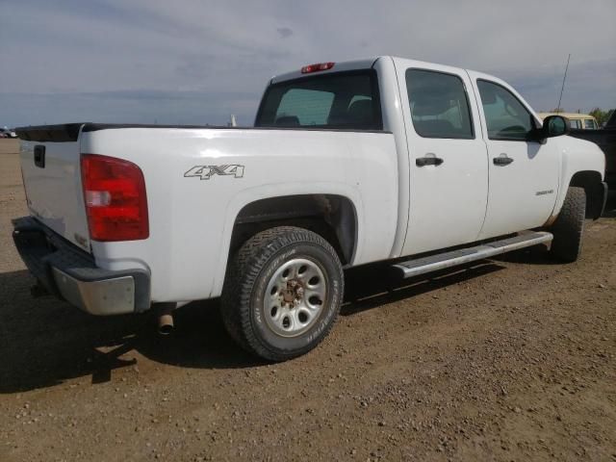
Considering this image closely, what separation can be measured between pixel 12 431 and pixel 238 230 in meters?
1.64

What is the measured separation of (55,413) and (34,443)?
253 mm

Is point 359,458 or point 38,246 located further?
point 38,246

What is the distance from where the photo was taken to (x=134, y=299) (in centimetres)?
246

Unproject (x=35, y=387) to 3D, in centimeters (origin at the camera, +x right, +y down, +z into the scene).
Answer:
(-161, 93, 287)

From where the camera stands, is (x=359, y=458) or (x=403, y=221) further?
(x=403, y=221)

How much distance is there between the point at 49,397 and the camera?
2.77 m

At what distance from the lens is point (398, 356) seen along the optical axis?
321 centimetres

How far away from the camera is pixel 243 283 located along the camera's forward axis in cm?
284

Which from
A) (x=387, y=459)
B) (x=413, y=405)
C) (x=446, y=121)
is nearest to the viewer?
(x=387, y=459)

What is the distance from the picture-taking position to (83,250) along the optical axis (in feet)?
8.74

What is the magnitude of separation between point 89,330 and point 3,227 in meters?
4.61

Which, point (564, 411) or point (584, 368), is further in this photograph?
point (584, 368)

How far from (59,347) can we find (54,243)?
83cm

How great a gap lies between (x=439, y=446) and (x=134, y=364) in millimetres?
1952

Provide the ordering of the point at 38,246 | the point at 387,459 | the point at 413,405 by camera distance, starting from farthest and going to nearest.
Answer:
the point at 38,246, the point at 413,405, the point at 387,459

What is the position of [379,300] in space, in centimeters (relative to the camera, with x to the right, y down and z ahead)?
(63, 61, 425)

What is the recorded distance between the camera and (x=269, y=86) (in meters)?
4.63

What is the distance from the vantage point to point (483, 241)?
486 centimetres

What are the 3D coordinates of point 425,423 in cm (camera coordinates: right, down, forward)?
(60, 98, 247)

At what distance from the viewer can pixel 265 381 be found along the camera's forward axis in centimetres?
291

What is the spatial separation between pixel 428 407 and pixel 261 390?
0.95m

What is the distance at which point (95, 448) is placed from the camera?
2.33m
